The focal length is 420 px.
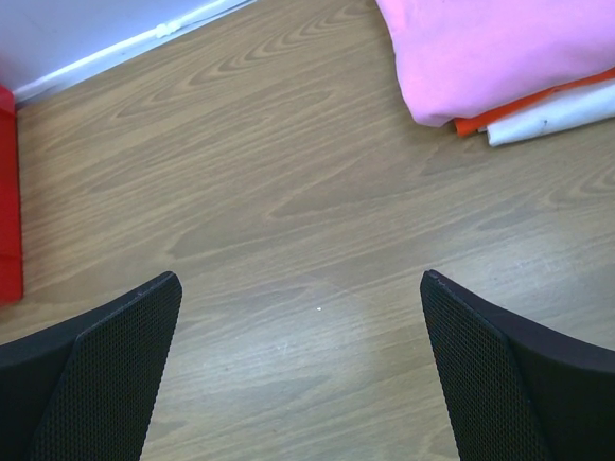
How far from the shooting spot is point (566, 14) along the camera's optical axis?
0.254 meters

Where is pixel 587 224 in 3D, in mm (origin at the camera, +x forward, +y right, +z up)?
(300, 207, 5)

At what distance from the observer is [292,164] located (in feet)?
1.246

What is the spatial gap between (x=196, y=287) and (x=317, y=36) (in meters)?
0.266

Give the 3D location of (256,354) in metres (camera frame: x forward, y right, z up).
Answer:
(0.350, -0.043, -0.104)

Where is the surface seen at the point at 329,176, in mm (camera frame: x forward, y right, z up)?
(367, 19, 48)

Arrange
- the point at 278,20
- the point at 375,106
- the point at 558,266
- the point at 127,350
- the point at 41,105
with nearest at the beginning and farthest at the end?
the point at 127,350
the point at 558,266
the point at 375,106
the point at 278,20
the point at 41,105

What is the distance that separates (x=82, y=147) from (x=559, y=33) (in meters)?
0.455

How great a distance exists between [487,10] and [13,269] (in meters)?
0.489

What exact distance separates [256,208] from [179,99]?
154 millimetres

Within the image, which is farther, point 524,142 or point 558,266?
point 524,142

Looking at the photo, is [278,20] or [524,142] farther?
[278,20]

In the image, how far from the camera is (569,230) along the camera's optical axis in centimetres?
30.3

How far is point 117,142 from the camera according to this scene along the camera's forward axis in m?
0.444

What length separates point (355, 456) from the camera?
311 mm

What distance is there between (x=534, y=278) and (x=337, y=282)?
14.9 cm

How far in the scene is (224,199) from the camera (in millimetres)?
392

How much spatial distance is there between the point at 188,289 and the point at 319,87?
22.4 centimetres

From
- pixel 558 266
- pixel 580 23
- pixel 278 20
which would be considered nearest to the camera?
pixel 580 23

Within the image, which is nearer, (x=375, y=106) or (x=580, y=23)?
(x=580, y=23)

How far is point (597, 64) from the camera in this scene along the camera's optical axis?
0.259 metres

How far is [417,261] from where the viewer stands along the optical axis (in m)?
0.330

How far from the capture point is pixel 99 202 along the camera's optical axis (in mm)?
433
